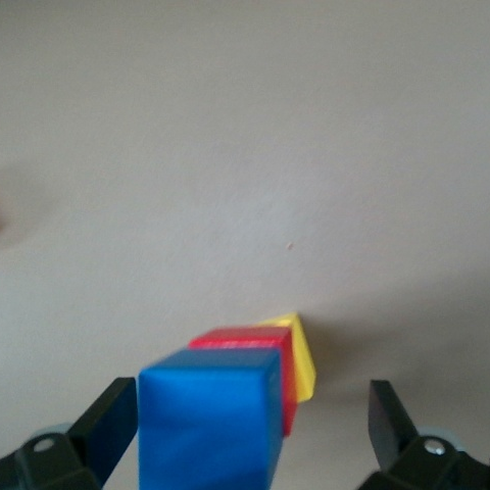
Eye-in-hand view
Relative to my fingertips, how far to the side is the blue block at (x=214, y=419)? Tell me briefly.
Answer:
Roughly 1.4cm to the left.
